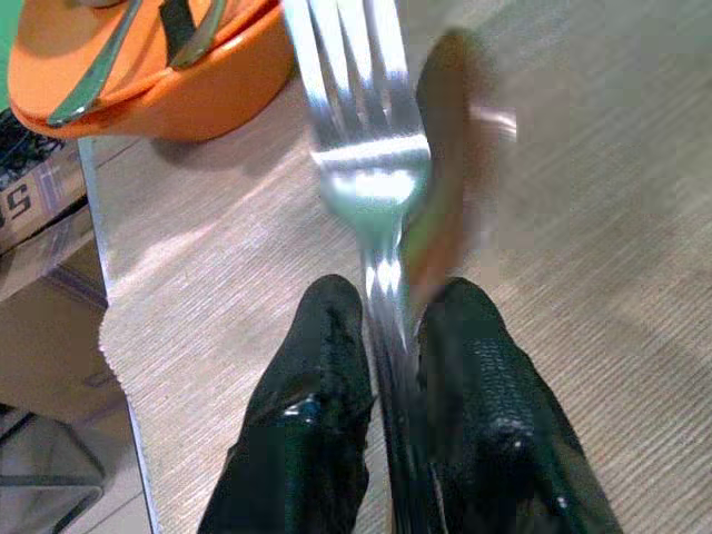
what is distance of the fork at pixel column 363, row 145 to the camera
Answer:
Somewhere near 11.1 cm.
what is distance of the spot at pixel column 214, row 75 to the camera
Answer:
Somewhere near 17.0 cm.
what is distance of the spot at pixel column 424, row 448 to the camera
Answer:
Somewhere near 7.5 cm.
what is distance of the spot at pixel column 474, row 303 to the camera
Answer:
Somewhere near 8.6 cm.
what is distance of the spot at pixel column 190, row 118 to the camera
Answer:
Somewhere near 19.7 cm.
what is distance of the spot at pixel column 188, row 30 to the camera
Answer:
Somewhere near 19.9 cm.
